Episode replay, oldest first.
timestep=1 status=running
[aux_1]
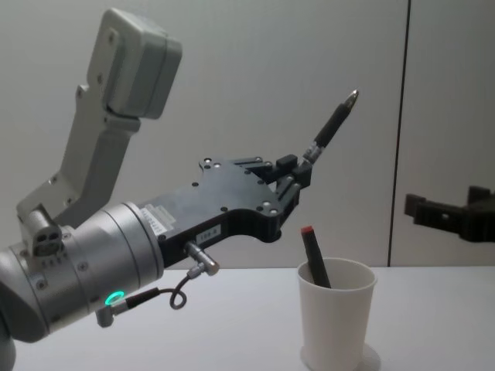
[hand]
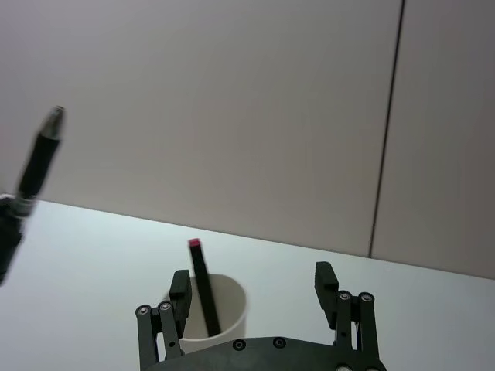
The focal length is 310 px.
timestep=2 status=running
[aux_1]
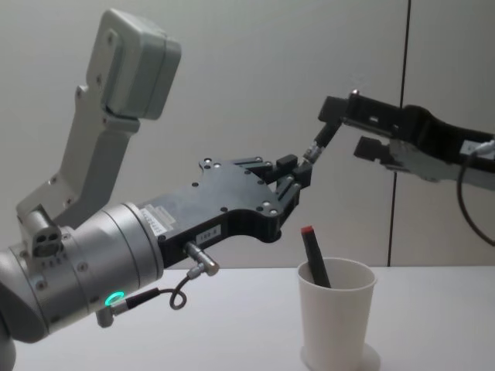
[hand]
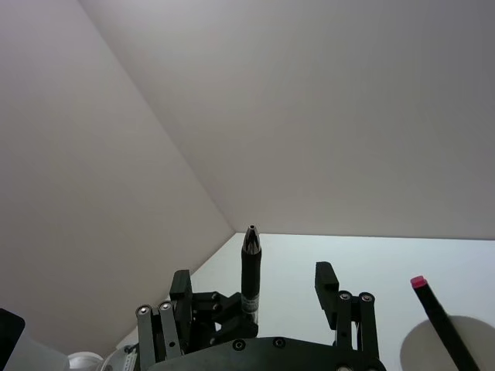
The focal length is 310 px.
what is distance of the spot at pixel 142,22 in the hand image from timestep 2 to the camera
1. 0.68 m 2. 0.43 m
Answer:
1
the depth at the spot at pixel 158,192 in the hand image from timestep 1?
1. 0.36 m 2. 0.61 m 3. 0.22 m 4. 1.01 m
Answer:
2
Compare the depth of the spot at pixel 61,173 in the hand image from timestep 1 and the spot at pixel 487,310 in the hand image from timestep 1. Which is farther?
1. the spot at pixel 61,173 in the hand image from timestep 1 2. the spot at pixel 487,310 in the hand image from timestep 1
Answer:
1
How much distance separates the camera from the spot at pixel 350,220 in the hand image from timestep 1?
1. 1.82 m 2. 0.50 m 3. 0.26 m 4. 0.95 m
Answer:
2
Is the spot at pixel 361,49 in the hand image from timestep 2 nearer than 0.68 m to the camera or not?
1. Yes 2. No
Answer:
1
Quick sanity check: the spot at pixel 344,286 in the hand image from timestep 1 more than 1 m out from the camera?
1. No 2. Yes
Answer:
1
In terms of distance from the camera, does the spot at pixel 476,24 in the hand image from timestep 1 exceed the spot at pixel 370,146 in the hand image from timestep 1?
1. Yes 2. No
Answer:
2
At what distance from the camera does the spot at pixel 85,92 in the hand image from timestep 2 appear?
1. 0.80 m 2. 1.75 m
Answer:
1
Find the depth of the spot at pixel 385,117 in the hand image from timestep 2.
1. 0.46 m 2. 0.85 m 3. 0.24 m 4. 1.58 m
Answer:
1
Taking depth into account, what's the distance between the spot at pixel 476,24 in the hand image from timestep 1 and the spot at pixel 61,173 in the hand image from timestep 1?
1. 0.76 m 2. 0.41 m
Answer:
1
